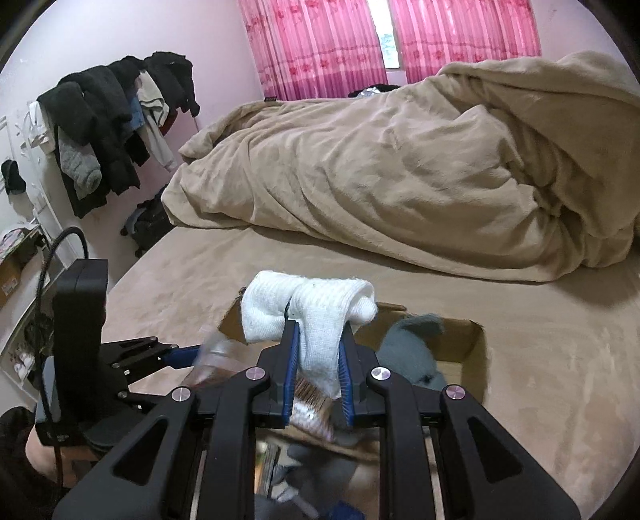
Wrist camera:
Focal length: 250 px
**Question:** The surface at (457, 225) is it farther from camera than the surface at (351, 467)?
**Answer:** yes

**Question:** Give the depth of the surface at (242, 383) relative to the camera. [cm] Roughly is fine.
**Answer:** 7 centimetres

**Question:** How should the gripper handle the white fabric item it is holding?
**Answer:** Keep a steady pinch on the soft fabric so it doesn't slip, and lift it clear of the box before moving it away.

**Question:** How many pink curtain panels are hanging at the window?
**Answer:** Two panels

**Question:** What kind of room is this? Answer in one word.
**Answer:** Bedroom

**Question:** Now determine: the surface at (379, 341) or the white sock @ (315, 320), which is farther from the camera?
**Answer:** the surface at (379, 341)

